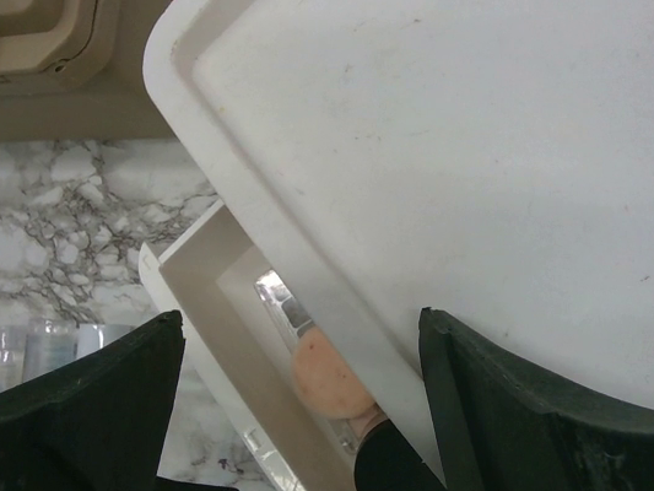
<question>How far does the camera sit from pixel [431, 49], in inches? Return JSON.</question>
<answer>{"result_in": 6.6}</answer>
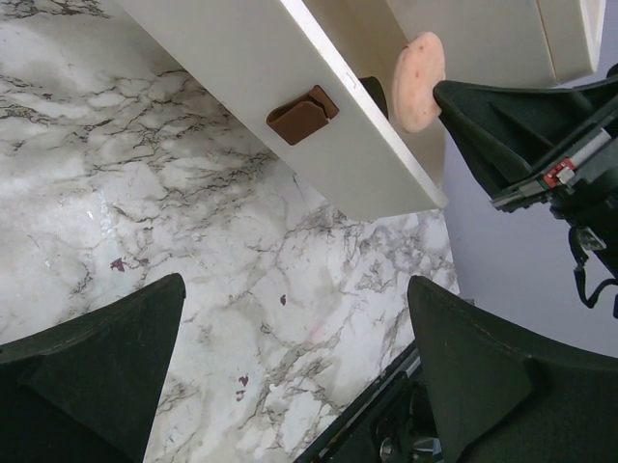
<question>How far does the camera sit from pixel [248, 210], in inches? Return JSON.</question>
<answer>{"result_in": 13.1}</answer>
